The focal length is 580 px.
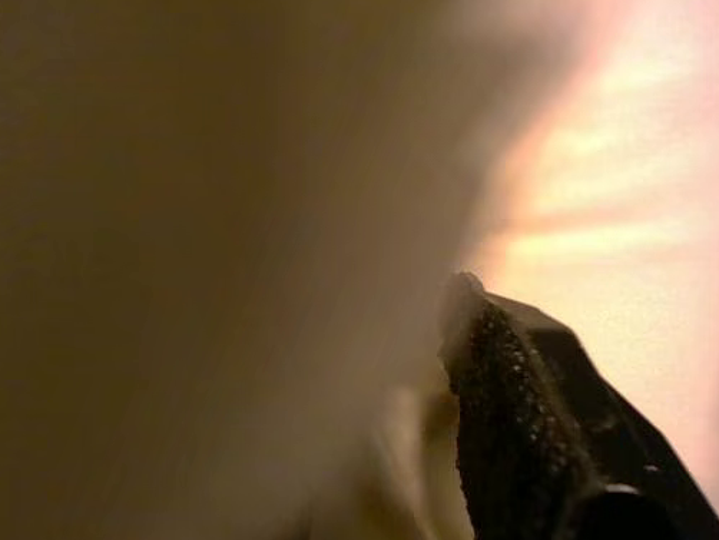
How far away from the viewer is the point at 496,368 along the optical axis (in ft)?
0.27

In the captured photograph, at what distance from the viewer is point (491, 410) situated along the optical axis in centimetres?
8.4

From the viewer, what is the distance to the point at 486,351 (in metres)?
0.07

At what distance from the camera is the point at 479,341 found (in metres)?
0.07

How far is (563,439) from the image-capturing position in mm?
67

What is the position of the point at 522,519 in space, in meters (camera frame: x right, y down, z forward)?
(0.020, 0.030, 0.073)

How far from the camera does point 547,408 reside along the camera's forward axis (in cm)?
7.1

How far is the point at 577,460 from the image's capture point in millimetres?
65

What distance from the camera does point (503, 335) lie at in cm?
7.1

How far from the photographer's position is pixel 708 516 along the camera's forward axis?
6.4cm
